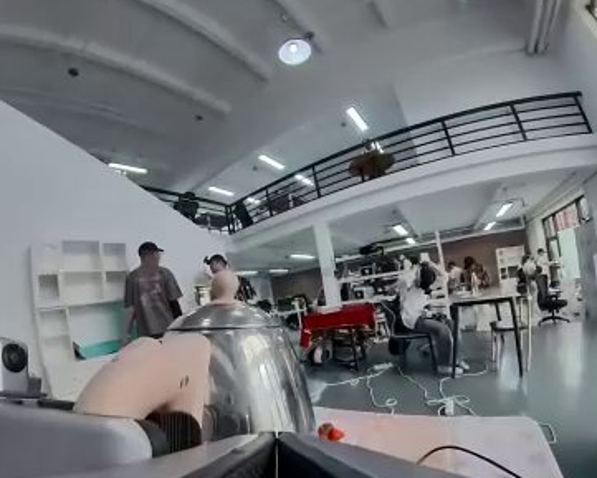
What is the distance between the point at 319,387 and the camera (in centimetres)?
238.2

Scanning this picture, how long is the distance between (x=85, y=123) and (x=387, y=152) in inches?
265.34

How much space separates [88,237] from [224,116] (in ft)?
16.749

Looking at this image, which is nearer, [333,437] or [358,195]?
[333,437]

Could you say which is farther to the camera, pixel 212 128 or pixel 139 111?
pixel 212 128

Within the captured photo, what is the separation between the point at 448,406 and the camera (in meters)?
1.498

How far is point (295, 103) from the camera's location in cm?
589.2

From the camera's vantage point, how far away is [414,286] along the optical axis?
2.526 metres

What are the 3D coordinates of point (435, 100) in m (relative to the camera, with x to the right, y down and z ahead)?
(2.642, -2.813, 4.593)

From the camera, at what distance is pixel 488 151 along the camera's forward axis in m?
3.567

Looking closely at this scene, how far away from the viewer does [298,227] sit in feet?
16.974

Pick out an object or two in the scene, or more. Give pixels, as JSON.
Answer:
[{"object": "kettle", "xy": [234, 368]}]

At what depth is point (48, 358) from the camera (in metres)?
1.397

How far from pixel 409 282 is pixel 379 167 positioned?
9.769ft

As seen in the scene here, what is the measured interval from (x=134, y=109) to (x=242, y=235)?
3995mm

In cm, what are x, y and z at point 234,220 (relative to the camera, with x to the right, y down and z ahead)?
(-166.3, -50.9, 650.4)

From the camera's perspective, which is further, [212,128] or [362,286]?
[212,128]

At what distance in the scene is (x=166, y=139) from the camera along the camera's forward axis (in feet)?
20.815
